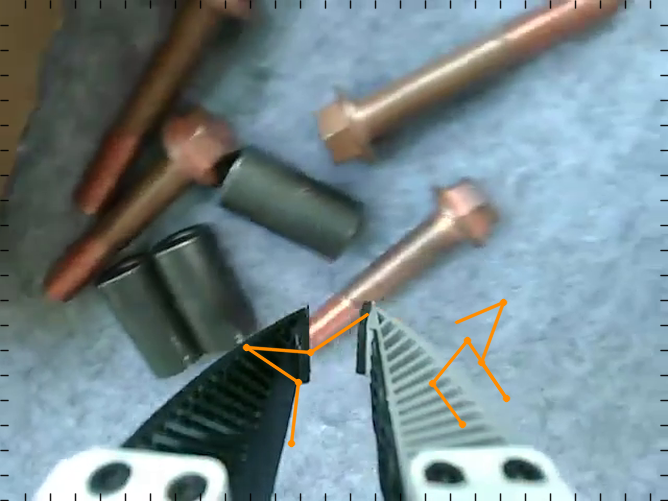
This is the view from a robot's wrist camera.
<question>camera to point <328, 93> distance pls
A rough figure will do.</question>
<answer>12 cm</answer>
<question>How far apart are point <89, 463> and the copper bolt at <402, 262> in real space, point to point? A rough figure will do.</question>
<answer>8 cm</answer>
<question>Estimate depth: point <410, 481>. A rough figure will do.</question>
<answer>7 cm</answer>
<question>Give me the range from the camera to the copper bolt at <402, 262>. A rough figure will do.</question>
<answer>12 cm</answer>
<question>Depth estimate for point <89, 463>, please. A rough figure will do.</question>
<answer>7 cm</answer>
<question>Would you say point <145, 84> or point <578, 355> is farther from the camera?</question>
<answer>point <578, 355></answer>
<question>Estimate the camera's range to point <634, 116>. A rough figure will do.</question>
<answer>12 cm</answer>
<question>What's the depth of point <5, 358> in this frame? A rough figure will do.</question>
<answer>15 cm</answer>
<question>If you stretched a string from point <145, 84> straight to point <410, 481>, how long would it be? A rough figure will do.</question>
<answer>10 cm</answer>
